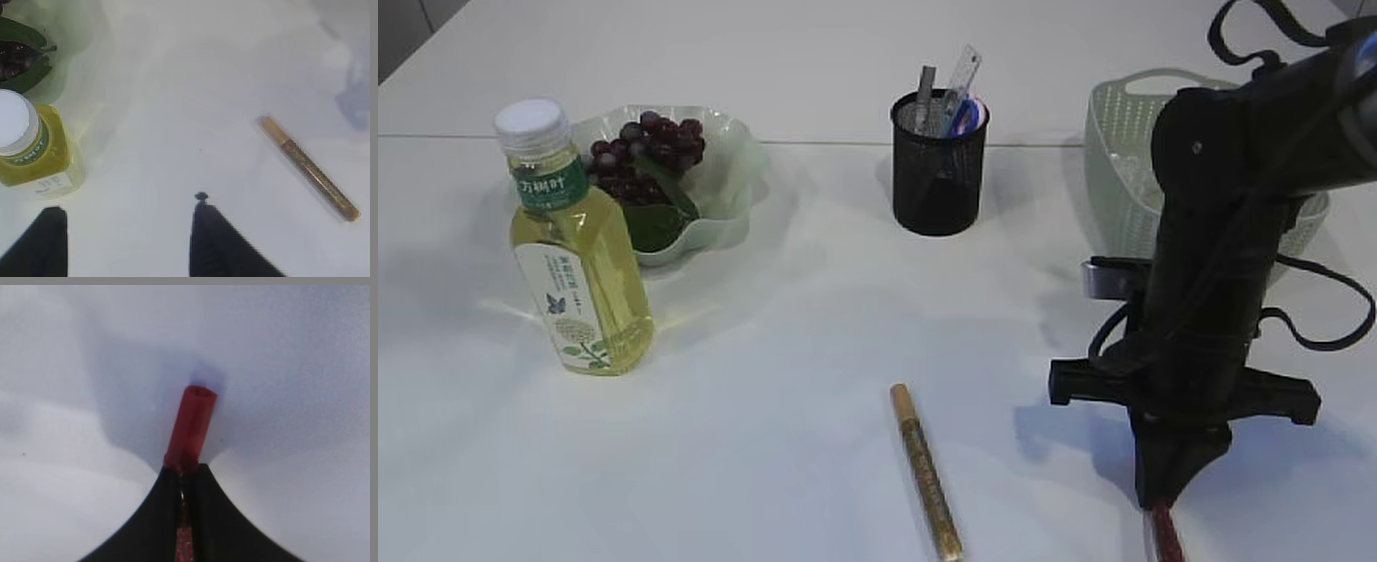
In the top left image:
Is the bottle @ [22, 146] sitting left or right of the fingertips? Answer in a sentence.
To line up with the bottle @ [22, 146], the gripper must shift left.
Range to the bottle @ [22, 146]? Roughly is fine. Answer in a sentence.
From the viewpoint of this photo, the bottle @ [22, 146] is 302mm away.
